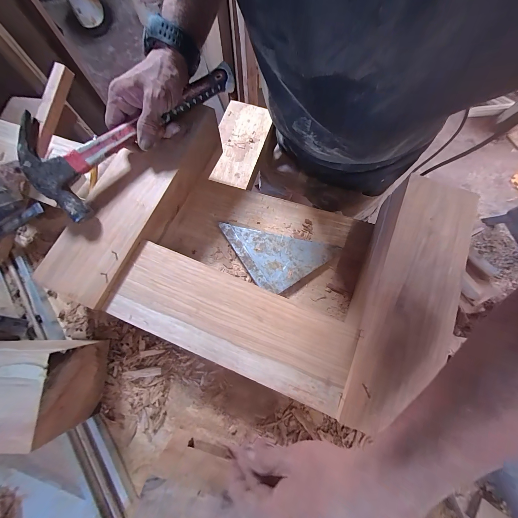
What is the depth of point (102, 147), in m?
0.303
